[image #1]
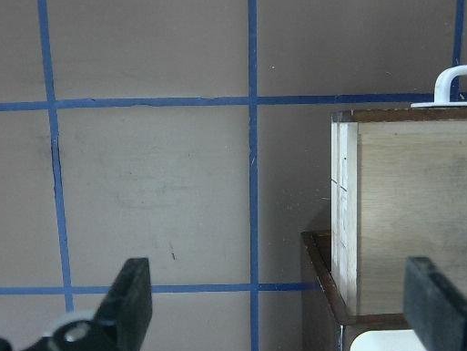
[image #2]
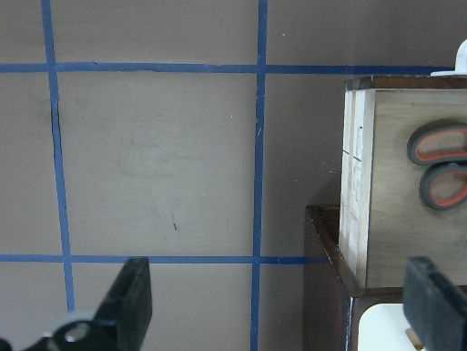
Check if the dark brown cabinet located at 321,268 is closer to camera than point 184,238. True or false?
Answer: True.
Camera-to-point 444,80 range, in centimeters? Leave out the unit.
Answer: 30.3
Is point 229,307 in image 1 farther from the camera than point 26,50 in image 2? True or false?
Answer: True.
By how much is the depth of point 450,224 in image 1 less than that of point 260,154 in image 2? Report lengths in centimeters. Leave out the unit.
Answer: 11.2
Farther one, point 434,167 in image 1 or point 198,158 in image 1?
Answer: point 198,158 in image 1
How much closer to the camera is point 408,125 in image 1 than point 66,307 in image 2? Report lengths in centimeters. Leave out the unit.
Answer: 22.7
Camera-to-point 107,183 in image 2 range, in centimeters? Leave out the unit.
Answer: 51.6
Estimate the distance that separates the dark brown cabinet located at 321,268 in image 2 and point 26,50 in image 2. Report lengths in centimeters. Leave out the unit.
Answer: 39.8
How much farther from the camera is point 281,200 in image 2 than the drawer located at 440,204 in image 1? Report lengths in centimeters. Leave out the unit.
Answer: 12.8
